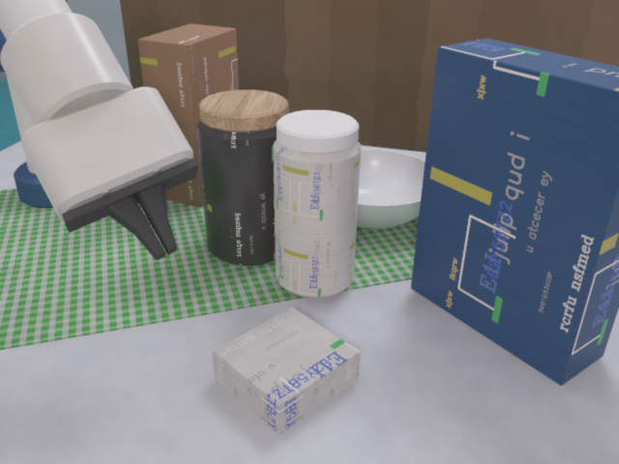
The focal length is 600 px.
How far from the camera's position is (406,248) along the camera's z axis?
0.602 meters

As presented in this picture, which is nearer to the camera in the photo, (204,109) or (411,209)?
(204,109)

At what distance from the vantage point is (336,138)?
454 mm

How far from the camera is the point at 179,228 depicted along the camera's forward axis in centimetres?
63.3

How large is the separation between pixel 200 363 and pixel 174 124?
0.592ft

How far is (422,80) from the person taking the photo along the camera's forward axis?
985 mm

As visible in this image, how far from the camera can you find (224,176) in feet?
1.713

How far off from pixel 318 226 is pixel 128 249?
21.7cm

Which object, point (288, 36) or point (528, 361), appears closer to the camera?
point (528, 361)

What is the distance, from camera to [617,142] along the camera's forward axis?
0.350 metres

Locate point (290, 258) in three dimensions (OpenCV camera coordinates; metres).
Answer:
(-0.016, 0.022, 0.508)

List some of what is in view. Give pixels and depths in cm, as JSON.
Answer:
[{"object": "jar", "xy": [315, 201], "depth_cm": 47.4}, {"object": "box", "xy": [285, 368], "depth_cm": 41.1}]

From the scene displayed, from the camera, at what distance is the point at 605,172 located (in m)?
0.361

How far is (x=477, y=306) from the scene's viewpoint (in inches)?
18.88

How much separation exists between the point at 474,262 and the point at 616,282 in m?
0.099

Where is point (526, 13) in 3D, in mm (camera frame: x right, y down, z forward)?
(323, -326, 897)

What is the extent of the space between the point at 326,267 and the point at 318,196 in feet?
0.218

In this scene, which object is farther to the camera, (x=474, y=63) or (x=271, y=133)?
(x=271, y=133)
